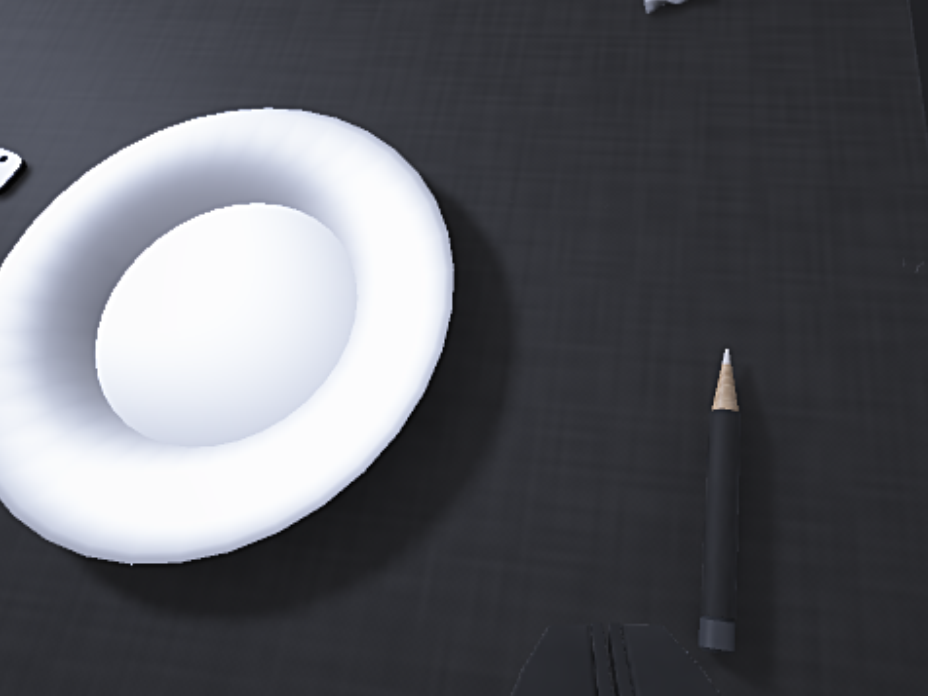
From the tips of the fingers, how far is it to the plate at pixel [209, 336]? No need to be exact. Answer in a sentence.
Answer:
Measured at the fingertips, my distance to the plate is 18 cm.
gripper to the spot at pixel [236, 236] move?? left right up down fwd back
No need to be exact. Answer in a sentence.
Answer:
For the jaws to reach the spot at pixel [236, 236], they need to travel 12 cm to the left, 6 cm up and 15 cm forward.
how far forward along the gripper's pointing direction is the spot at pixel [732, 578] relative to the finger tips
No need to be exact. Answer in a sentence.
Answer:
The forward offset of the spot at pixel [732, 578] from the gripper's fingertips along the approach axis is 8 cm.
